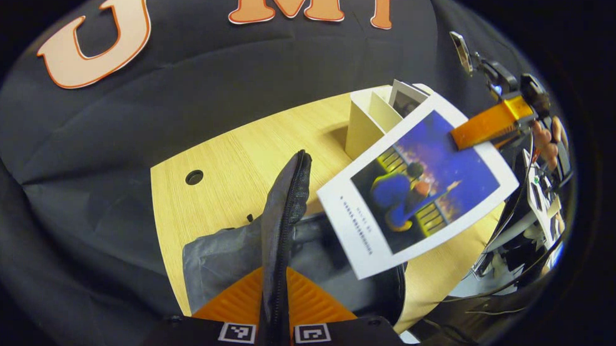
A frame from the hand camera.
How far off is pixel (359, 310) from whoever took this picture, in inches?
10.9 inches

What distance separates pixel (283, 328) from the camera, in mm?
62 millimetres

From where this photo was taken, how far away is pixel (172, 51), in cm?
30.9 centimetres

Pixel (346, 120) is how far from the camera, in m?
0.694 metres

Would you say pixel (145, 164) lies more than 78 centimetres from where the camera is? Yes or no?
no

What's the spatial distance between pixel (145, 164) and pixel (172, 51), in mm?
428 millimetres

